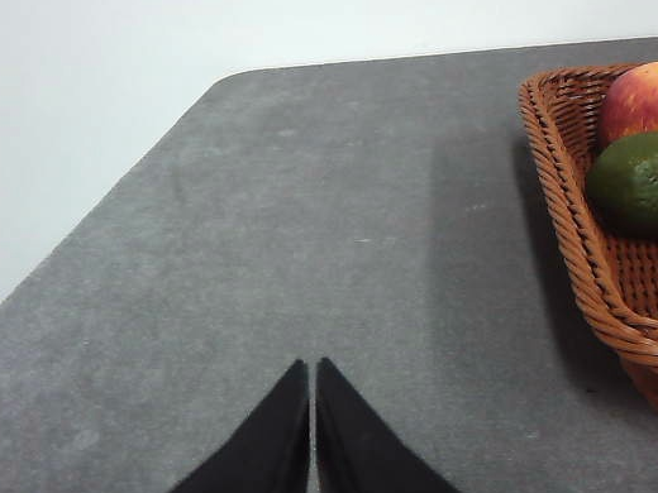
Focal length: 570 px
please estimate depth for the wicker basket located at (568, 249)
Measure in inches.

9.7 in from the camera.

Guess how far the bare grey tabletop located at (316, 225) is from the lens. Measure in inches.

I'd say 15.9 in.

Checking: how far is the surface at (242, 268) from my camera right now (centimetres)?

Around 37.0 cm.

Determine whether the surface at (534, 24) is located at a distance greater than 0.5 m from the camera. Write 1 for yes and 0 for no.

1

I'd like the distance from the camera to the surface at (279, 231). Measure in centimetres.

About 40.2 cm from the camera.

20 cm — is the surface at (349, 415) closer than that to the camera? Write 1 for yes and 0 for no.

1

